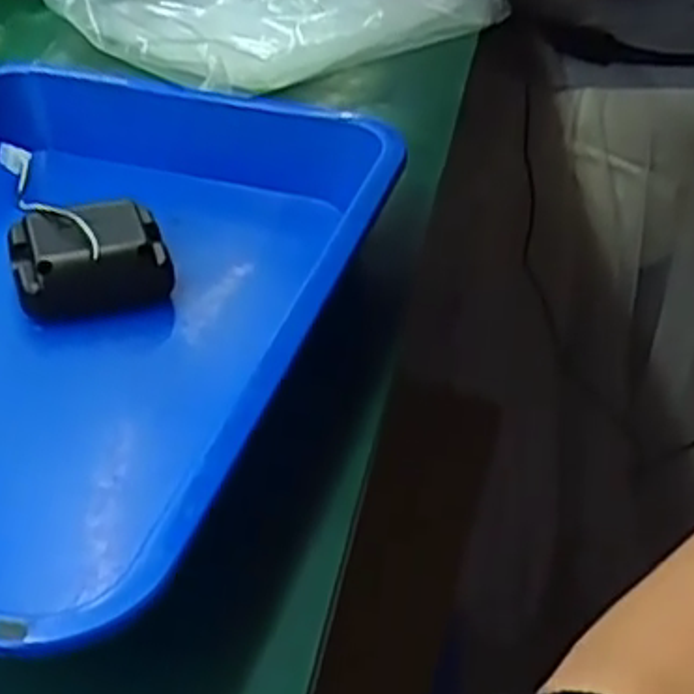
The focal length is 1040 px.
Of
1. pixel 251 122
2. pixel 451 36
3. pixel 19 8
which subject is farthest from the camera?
pixel 19 8

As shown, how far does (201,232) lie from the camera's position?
0.56m

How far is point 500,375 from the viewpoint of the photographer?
112.2cm

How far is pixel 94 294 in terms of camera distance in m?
0.47

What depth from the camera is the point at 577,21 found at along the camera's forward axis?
3.058 ft

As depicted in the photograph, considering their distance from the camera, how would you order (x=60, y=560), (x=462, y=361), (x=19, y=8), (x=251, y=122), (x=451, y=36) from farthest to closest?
(x=462, y=361), (x=19, y=8), (x=451, y=36), (x=251, y=122), (x=60, y=560)

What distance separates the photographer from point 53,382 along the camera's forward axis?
0.45m

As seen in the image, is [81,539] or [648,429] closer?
[81,539]

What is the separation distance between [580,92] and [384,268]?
466 millimetres

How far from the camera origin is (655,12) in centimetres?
92.3

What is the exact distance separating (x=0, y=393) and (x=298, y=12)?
444 millimetres

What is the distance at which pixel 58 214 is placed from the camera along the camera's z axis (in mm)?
491

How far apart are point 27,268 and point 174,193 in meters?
0.13

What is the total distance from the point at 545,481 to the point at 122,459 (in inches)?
33.23

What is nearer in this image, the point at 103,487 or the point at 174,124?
the point at 103,487

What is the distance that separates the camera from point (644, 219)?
3.394 ft

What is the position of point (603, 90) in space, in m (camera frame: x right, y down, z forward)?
(0.234, -0.234, 0.972)

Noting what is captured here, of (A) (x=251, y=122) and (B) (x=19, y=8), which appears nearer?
(A) (x=251, y=122)

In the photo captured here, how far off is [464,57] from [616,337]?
45.5 centimetres

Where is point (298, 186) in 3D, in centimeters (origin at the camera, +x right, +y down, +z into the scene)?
(-2.7, -8.9, 58.0)

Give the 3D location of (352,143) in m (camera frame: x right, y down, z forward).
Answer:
(0.003, -0.110, 0.568)

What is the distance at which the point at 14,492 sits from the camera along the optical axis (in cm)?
40.0

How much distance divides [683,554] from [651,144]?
2.248 feet
